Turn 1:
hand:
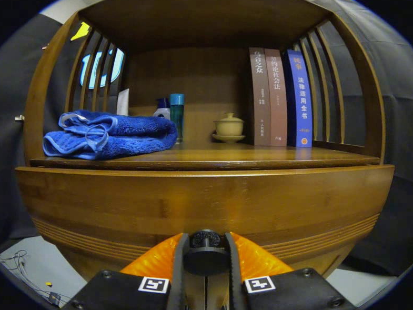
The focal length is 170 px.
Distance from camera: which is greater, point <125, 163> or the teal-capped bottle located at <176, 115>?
the teal-capped bottle located at <176, 115>
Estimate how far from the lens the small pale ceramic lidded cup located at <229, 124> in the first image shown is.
16.0 inches
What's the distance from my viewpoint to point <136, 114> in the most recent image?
19.1 inches
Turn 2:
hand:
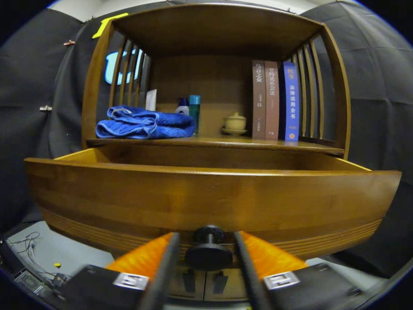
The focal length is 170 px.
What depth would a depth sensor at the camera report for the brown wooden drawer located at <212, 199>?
5.6 inches
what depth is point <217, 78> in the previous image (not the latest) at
18.7 inches
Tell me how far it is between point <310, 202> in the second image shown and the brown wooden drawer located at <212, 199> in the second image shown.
3.8 inches
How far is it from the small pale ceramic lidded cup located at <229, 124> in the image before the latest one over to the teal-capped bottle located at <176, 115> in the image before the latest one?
5.2 inches
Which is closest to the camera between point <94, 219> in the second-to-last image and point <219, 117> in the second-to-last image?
point <94, 219> in the second-to-last image
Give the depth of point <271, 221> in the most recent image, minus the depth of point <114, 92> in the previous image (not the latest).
-11.0 inches
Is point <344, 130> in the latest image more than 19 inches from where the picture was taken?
no
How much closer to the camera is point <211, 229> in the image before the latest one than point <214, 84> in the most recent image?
17.6 inches
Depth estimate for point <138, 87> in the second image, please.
20.1 inches
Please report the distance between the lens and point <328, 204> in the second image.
5.5 inches
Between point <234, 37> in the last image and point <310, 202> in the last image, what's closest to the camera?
point <310, 202> in the last image
